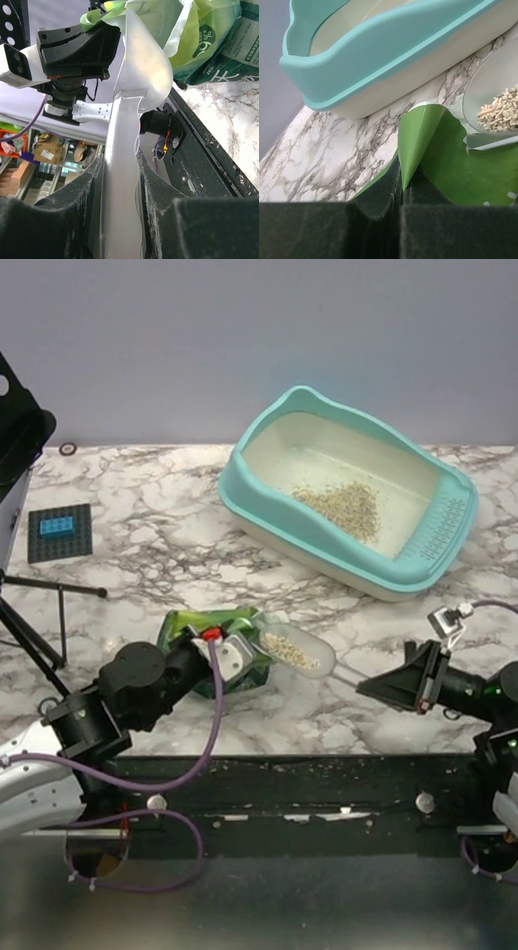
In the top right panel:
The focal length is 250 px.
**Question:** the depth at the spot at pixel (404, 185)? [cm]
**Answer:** 9.7

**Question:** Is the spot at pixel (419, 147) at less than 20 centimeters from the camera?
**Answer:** Yep.

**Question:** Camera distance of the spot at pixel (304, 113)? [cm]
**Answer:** 68.4

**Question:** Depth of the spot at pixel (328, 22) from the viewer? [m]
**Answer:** 0.638

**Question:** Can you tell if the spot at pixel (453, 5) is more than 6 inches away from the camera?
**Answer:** Yep.

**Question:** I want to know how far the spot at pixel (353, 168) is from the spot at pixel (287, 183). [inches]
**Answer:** 7.5

